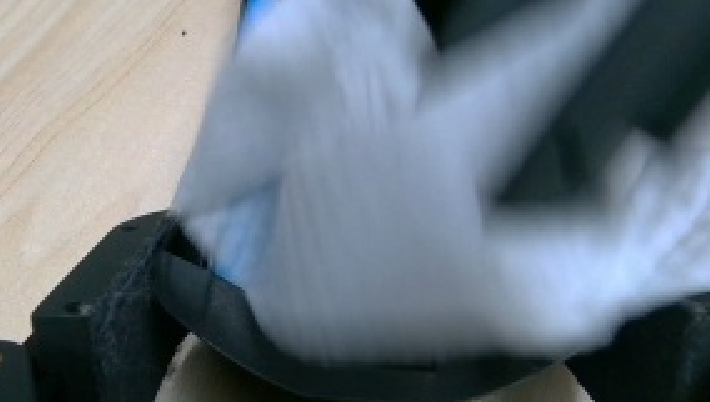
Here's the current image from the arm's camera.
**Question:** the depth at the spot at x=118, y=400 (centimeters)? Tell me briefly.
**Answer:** Relative to the camera, the spot at x=118, y=400 sits at a depth of 6.6 cm.

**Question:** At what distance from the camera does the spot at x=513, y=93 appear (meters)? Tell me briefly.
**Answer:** The spot at x=513, y=93 is at a depth of 0.055 m.

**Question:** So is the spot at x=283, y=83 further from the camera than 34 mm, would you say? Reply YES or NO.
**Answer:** YES

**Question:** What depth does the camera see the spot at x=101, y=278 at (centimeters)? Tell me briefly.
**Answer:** Relative to the camera, the spot at x=101, y=278 sits at a depth of 6.7 cm.

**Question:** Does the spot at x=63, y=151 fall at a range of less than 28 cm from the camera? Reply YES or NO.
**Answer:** YES

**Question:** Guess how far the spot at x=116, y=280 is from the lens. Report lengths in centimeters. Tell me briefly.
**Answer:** From the lens, the spot at x=116, y=280 is about 6.7 cm away.

